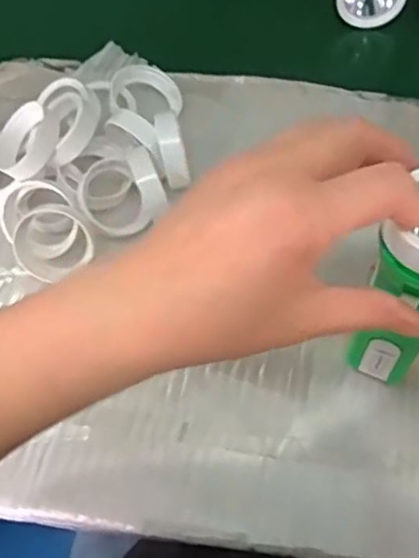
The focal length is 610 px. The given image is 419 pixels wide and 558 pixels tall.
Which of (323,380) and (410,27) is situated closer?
(323,380)

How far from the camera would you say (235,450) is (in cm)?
38.7

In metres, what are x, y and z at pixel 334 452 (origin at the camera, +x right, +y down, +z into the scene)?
(0.081, 0.111, 0.381)

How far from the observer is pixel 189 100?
484mm

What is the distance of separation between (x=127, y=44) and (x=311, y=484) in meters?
0.895

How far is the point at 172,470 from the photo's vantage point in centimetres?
38.7

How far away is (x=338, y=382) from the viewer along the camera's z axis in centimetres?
40.2

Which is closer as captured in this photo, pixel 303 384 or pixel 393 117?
pixel 303 384

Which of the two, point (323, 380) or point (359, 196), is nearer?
point (359, 196)

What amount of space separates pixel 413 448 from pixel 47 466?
23.6 centimetres

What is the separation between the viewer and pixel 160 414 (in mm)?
402

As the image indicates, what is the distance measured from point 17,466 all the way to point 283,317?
0.243 m

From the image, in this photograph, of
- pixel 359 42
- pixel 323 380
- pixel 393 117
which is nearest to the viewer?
pixel 323 380

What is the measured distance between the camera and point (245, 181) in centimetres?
23.4

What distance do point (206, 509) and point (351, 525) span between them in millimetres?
91

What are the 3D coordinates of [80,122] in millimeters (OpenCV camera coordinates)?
(-86, -105, 433)

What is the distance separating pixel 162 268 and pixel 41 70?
34.9 centimetres

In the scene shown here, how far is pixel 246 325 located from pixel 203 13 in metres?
0.924

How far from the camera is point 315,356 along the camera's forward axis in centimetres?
41.1

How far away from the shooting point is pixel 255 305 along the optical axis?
0.763 feet

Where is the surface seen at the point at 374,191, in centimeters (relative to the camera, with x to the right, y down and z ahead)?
(6.1, -3.2, 22.6)

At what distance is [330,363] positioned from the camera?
0.408 meters

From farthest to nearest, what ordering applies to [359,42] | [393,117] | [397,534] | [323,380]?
[359,42]
[393,117]
[323,380]
[397,534]
